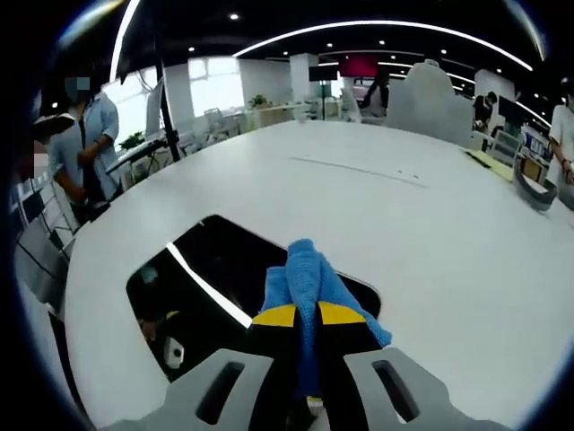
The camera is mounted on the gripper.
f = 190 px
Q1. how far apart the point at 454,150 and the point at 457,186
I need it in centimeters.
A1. 40.3 cm.

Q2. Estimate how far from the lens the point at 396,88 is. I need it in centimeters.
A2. 67.2 cm.

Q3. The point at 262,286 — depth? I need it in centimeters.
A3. 14.5 cm.

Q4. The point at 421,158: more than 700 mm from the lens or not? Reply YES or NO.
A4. NO.

